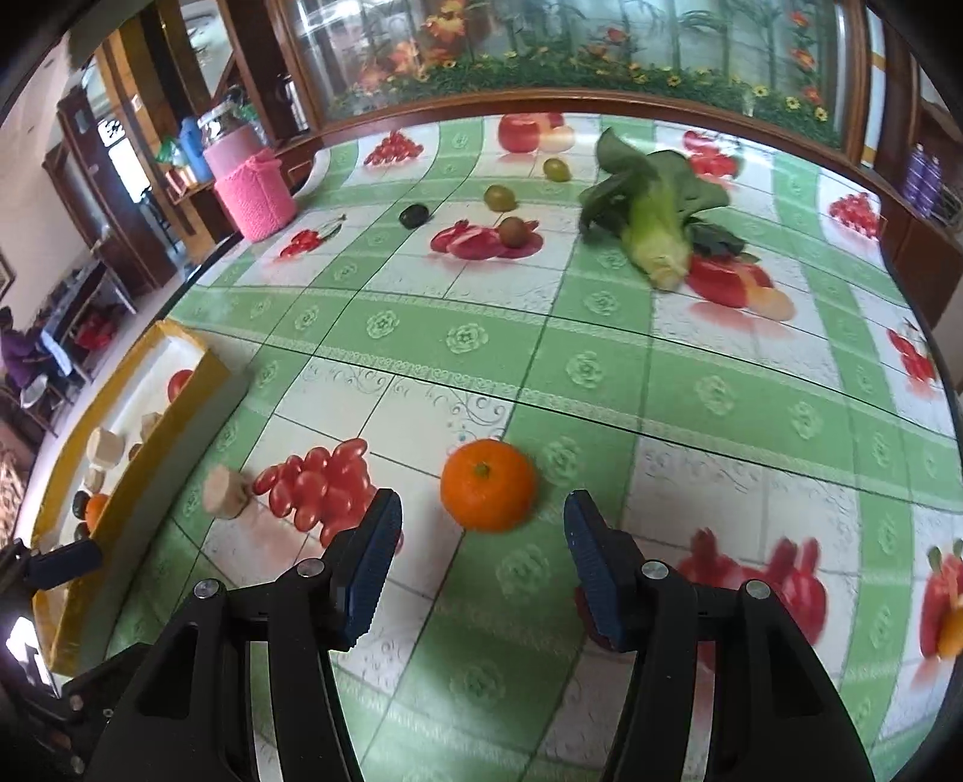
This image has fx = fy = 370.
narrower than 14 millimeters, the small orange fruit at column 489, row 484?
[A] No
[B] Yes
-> [A] No
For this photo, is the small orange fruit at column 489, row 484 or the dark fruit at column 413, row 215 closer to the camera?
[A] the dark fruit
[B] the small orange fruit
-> [B] the small orange fruit
